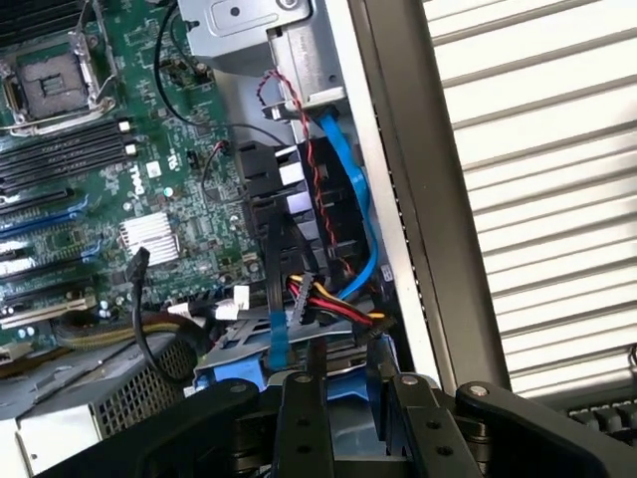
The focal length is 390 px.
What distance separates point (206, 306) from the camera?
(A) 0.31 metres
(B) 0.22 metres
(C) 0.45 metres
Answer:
A
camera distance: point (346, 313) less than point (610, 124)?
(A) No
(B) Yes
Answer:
B
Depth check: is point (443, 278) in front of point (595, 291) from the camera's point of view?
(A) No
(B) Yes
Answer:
B
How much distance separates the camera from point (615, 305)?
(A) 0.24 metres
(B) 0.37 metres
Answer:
B
